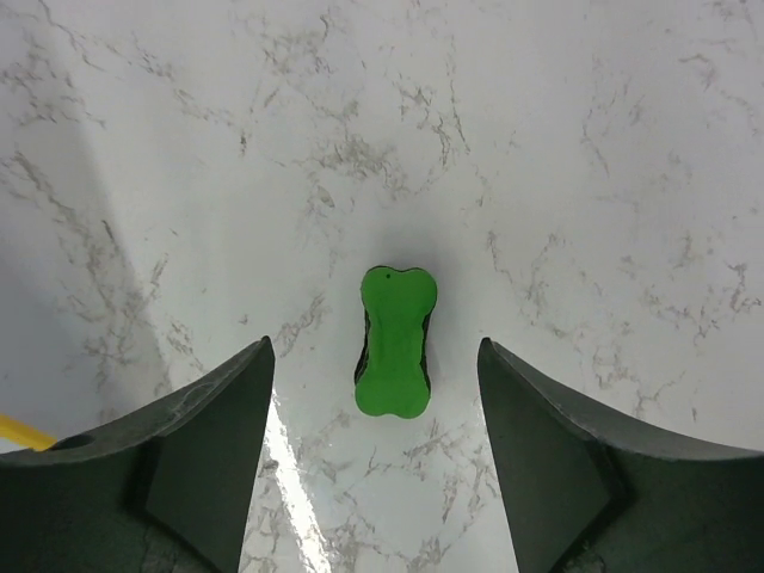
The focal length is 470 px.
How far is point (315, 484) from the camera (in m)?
0.250
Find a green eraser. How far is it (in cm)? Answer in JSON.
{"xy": [399, 299], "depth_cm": 22.9}
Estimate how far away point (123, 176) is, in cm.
26.4
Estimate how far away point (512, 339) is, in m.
0.243
